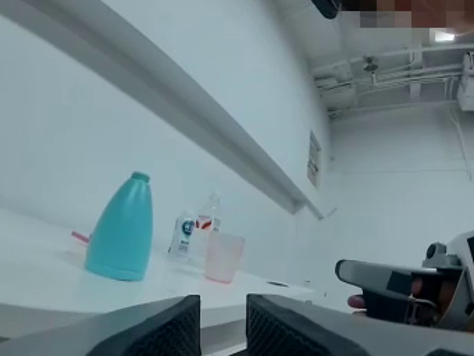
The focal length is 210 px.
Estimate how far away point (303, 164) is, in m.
1.873
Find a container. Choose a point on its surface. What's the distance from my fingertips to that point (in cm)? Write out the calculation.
Where the fingertips would meet: at (235, 291), depth ≈ 11.0 cm
Container: at (121, 228), depth ≈ 23.9 cm
Forward = object depth - fingertip depth = 23.9 - 11.0 = 12.9 cm
Right of the fingertips ≈ -12.8 cm
Down from the fingertips ≈ -1.2 cm
Total distance = sqrt(forward^2 + right^2 + down^2) = sqrt(12.9^2 + (-12.8)^2 + (-1.2)^2) = 18.2 cm
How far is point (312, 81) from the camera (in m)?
2.207
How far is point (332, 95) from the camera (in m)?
2.437
